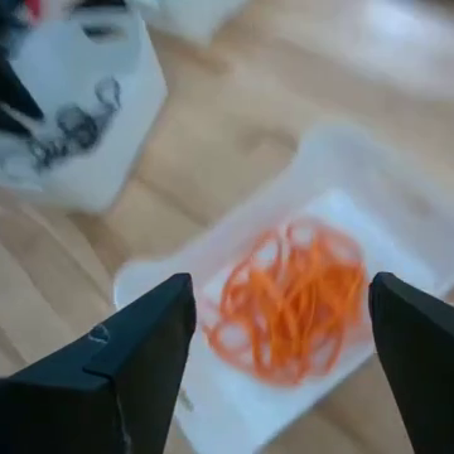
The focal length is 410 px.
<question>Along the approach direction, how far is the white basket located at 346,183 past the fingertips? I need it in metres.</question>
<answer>0.223 m</answer>
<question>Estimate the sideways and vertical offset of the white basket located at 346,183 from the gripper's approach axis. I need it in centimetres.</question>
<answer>right: 6.5 cm; down: 2.8 cm</answer>
